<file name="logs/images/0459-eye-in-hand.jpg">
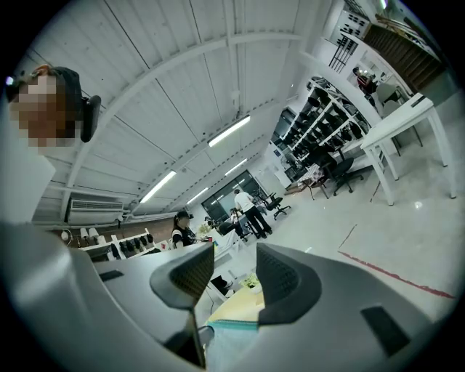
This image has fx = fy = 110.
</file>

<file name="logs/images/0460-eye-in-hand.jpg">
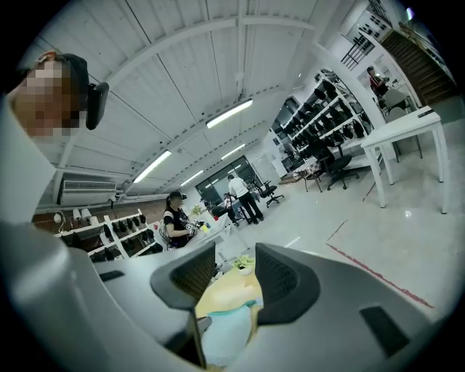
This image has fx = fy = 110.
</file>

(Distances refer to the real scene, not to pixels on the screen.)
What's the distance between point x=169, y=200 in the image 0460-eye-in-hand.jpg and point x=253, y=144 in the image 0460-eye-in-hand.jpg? 433 centimetres
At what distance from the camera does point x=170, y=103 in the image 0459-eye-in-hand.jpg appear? 132 centimetres
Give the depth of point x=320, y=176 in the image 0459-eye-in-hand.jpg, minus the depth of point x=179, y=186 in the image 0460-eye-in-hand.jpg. -255 centimetres
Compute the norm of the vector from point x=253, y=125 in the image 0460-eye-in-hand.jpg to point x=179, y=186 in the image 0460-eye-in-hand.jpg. 403 centimetres
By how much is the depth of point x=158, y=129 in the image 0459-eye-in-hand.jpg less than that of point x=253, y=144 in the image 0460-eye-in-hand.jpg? 317 centimetres
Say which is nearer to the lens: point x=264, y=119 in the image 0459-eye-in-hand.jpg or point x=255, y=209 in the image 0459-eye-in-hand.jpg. Point x=255, y=209 in the image 0459-eye-in-hand.jpg
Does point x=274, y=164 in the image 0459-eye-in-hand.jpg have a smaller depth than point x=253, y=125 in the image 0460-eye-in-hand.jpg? Nope
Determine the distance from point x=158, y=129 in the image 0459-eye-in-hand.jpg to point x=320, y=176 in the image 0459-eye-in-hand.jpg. 326 centimetres
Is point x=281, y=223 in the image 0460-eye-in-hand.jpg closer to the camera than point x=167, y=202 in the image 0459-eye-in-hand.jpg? Yep
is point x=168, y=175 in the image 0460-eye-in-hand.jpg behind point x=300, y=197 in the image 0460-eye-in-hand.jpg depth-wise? Yep
